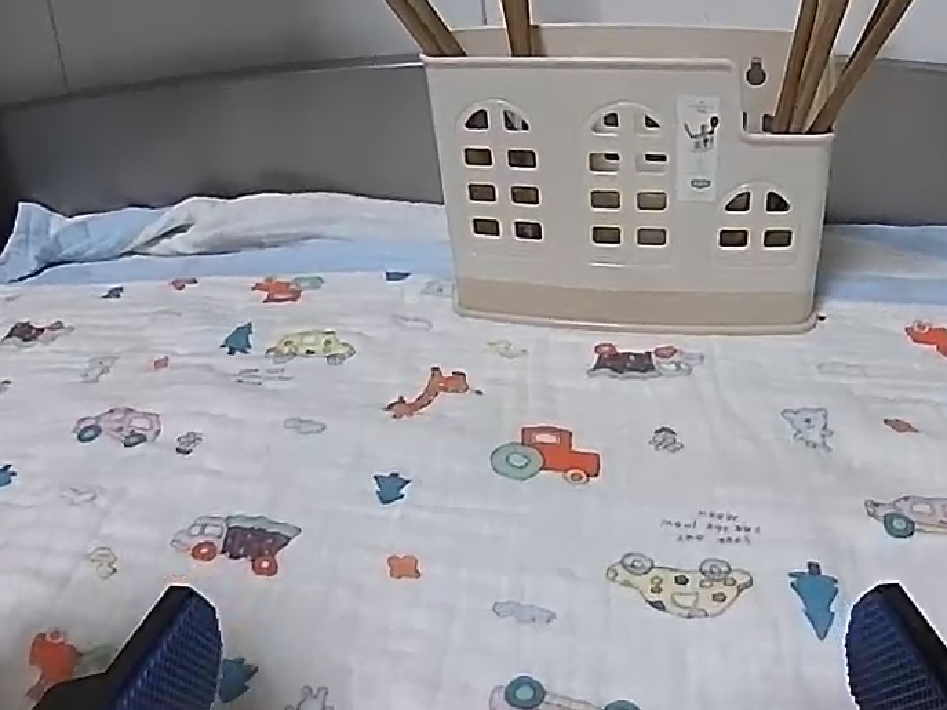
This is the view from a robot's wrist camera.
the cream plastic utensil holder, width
Close to 18.9 centimetres.

